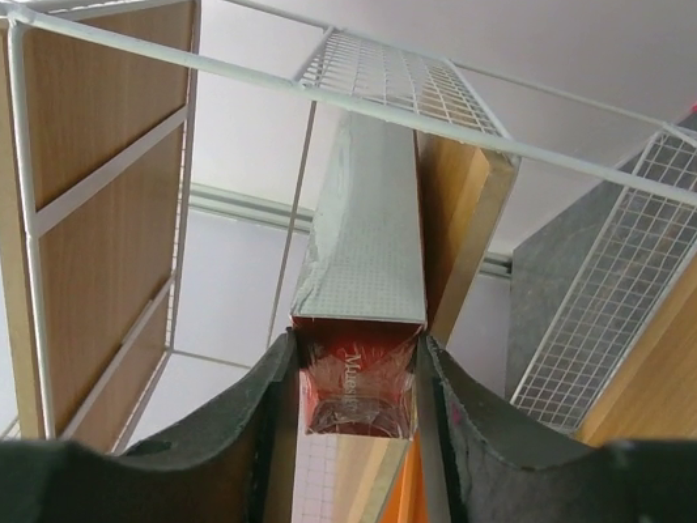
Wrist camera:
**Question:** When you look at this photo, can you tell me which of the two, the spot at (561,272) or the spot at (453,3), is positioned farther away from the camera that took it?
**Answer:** The spot at (561,272)

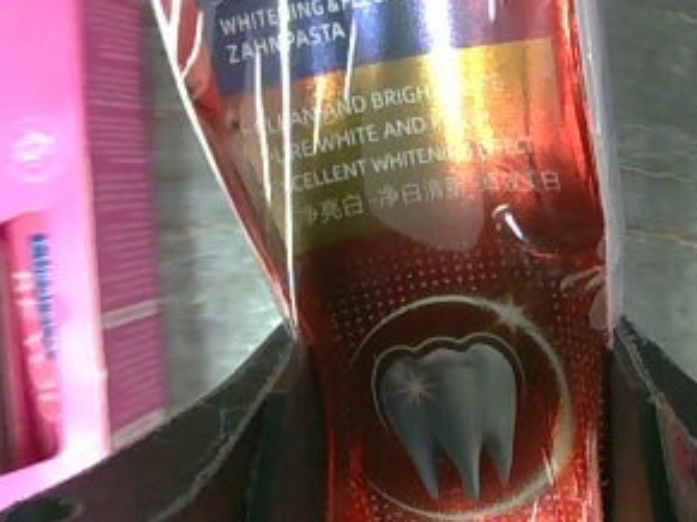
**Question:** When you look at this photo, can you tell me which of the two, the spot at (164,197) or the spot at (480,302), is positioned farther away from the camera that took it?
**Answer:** The spot at (164,197)

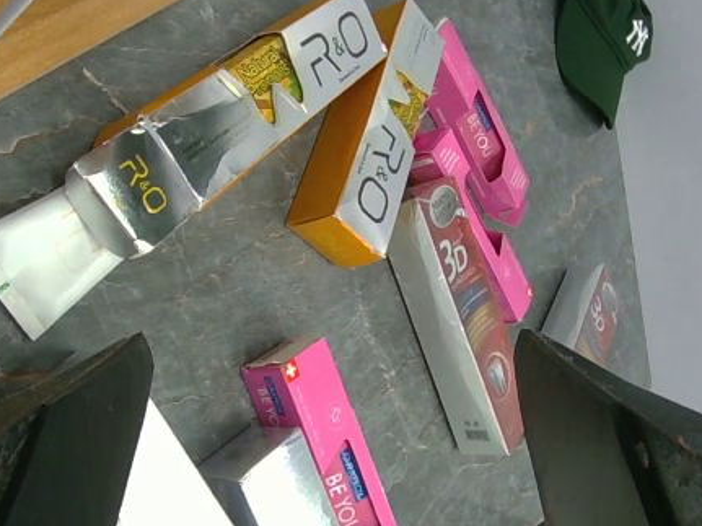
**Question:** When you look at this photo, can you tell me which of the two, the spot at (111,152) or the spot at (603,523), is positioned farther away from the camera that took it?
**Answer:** The spot at (111,152)

